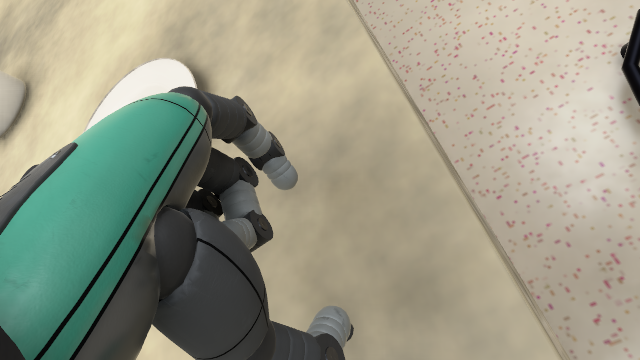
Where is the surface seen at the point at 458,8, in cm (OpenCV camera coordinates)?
(43.0, -53.2, 128.1)

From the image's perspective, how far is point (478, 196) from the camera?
1065 mm

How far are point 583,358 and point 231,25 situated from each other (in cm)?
93.9

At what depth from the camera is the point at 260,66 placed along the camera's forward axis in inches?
11.89

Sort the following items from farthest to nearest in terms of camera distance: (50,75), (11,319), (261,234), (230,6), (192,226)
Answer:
(50,75)
(230,6)
(261,234)
(192,226)
(11,319)

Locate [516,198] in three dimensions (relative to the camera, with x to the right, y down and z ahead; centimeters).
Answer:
(48.3, 4.5, 101.5)

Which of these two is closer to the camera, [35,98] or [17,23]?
[35,98]

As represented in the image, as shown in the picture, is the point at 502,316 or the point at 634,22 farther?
the point at 634,22

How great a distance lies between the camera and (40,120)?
479 millimetres

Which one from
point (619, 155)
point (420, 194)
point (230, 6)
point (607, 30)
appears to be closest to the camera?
point (420, 194)

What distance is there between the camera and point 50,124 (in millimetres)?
461

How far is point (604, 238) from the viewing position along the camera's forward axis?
35.25 inches

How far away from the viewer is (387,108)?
23.2cm

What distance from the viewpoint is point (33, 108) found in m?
0.502

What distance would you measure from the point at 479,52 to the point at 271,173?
1163mm

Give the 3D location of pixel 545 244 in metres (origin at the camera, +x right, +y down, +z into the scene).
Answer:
(0.519, 0.148, 0.950)

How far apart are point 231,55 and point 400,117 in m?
0.164

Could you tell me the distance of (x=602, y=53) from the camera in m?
1.019

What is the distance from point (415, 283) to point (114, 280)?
0.145m

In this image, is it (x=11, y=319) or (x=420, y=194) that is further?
(x=420, y=194)

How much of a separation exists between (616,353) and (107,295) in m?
1.032

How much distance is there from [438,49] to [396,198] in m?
1.182

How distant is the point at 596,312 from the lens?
0.862m
